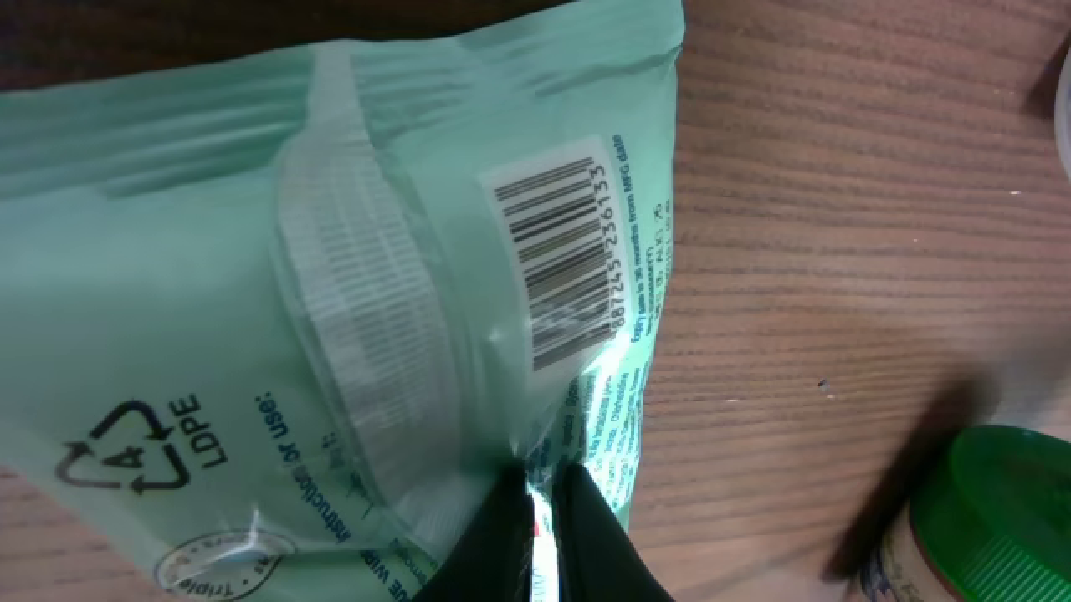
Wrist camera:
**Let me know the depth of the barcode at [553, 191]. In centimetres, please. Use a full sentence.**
The distance between the lens and the barcode at [553, 191] is 7.4 cm.

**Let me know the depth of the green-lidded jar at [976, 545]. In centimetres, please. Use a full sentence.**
The distance between the lens and the green-lidded jar at [976, 545] is 13.9 cm.

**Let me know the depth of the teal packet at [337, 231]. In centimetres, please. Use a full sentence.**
The distance between the lens and the teal packet at [337, 231] is 6.8 cm.

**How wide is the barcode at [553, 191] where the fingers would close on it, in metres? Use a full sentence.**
From the image, the width of the barcode at [553, 191] is estimated at 0.016 m.

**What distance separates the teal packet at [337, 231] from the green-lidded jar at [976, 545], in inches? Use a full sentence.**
The teal packet at [337, 231] and the green-lidded jar at [976, 545] are 6.8 in apart.

